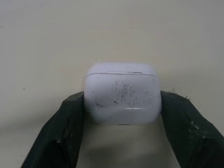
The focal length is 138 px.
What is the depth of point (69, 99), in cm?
8.2
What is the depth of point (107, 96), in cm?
8.6
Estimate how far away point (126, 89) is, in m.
0.087
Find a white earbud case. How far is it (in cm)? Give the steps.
Location: (122, 92)
Edge pixels: (84, 93), (160, 93)
Span in pixels = 160 - 84 = 76 px
Real span ≈ 5.0 cm
Distance = focal length × real span / span in pixels = 138 × 5.0 / 76 = 9.1 cm
